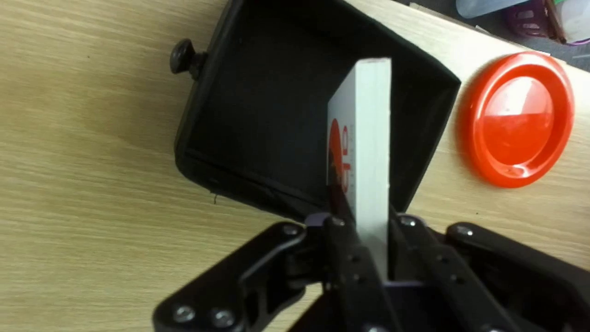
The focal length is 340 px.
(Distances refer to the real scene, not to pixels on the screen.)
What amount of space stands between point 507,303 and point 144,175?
241 mm

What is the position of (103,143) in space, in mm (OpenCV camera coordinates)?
(-140, -18, 247)

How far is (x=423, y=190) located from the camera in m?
0.340

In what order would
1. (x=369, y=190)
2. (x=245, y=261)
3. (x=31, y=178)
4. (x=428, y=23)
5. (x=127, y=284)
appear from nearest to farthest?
(x=245, y=261), (x=369, y=190), (x=31, y=178), (x=127, y=284), (x=428, y=23)

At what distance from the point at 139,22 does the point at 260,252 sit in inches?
8.25

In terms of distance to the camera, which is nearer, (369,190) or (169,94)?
(369,190)

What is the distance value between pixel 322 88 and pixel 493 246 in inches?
7.93

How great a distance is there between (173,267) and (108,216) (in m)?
0.066

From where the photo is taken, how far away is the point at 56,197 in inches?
9.67

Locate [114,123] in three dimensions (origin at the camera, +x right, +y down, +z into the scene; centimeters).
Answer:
(-13.1, -3.2, 24.7)

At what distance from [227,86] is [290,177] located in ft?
0.300

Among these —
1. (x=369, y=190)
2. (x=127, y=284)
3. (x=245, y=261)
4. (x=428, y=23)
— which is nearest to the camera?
(x=245, y=261)

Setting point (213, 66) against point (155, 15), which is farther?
point (155, 15)

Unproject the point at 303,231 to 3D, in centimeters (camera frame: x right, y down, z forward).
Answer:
(0.3, 2.3, 12.1)

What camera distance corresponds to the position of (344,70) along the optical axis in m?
0.287

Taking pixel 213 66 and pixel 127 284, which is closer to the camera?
pixel 213 66

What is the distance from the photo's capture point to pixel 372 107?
0.126m

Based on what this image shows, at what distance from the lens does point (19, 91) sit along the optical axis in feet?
0.744

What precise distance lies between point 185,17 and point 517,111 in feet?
1.082

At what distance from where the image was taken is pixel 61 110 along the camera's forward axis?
23.6 centimetres

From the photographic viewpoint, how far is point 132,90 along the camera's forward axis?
0.808ft

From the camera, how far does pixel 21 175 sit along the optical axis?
0.237 metres

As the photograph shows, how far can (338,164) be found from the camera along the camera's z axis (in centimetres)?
17.5
